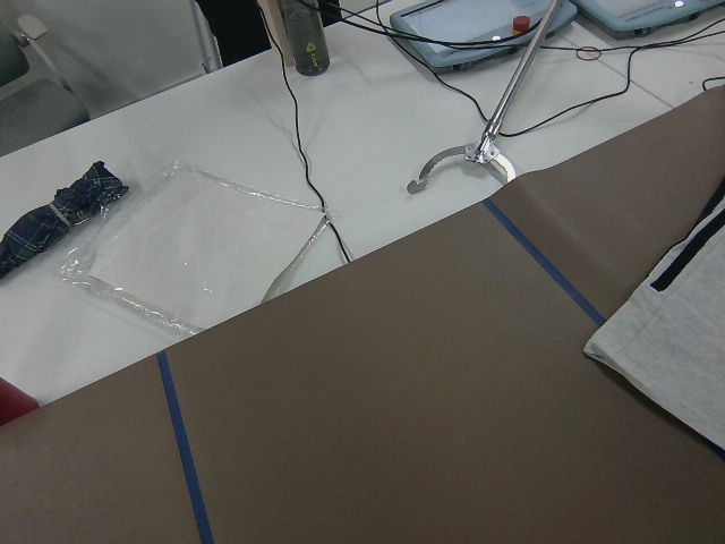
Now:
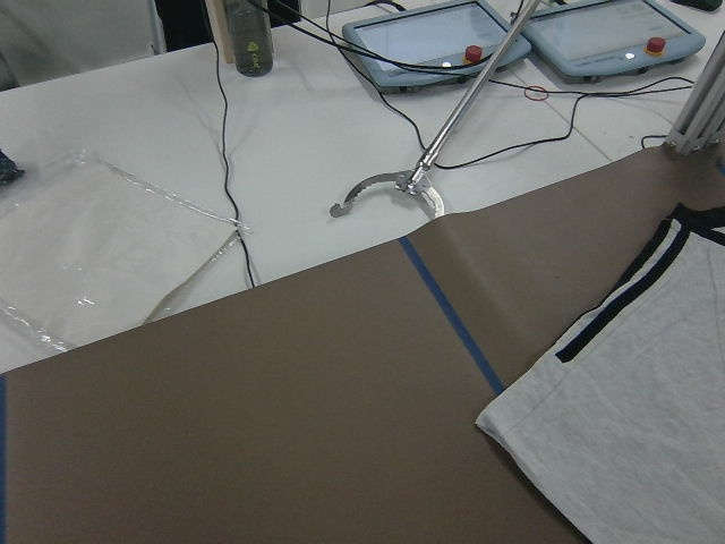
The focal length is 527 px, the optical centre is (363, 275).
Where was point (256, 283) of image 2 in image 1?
[351, 259]
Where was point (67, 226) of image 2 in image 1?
[175, 229]
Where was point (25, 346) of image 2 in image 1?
[163, 334]
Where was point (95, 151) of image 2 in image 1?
[186, 161]
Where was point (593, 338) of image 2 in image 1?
[683, 267]
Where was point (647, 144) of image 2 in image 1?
[708, 86]
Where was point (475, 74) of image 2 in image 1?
[525, 43]
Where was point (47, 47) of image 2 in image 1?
[104, 78]
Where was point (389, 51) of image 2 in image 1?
[438, 33]
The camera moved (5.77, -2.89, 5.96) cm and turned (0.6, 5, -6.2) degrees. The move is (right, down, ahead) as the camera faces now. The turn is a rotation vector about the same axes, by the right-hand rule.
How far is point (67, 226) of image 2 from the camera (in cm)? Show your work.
Match in image 1: (175, 229)
Lens distortion: small
Without the rotation = (175, 229) rotated by (-0.6, -5, 6.2) degrees = (128, 210)
Shift in x = 128 - 67 = 61 px
Pixels from centre = 128 - 363 = -235 px
Depth = (focal length * move right - pixels from centre * move ahead) / shift = (527 * 5.77 - (-235) * 5.96) / 61 = (3040.79 - (-1400.6)) / 61 = 4441.39 / 61 = 72.8 cm
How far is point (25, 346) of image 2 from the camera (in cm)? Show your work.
Match in image 1: (163, 334)
Lens distortion: small
Without the rotation = (163, 334) rotated by (-0.6, -5, 6.2) degrees = (102, 317)
Shift in x = 102 - 25 = 77 px
Pixels from centre = 102 - 363 = -261 px
Depth = (focal length * move right - pixels from centre * move ahead) / shift = (527 * 5.77 - (-261) * 5.96) / 77 = (3040.79 - (-1555.56)) / 77 = 4596.35 / 77 = 59.7 cm
